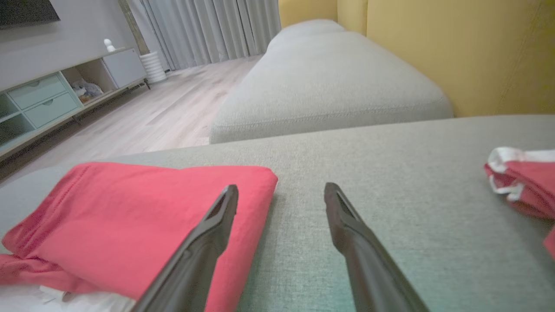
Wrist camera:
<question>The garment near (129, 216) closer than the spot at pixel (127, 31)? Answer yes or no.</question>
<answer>yes</answer>
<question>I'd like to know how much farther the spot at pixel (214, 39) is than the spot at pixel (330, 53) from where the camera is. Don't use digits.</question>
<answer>ninety-seven inches</answer>
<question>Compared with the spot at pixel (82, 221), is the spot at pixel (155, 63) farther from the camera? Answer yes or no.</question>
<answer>yes</answer>
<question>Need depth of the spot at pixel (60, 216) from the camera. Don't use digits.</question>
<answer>seven inches</answer>
